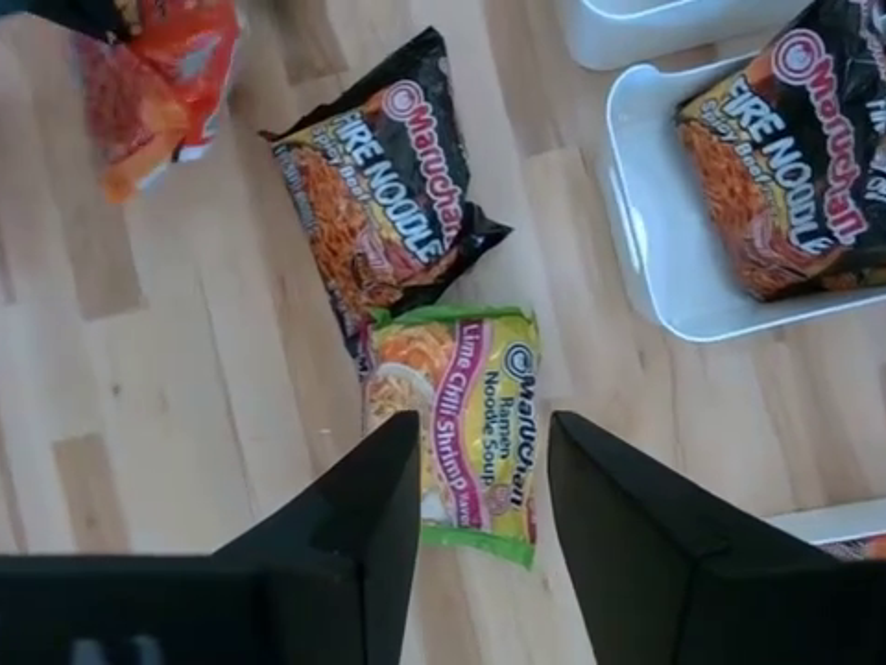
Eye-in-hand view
With the gripper camera fixed, should the white tray seen at (687, 296) be shifted right or left to centre it horizontally?
Answer:
Left
The packet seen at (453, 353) doesn't move. Which way, right or left, does the white tray seen at (687, 296) need to travel in the image to reach it?
Answer:
Left
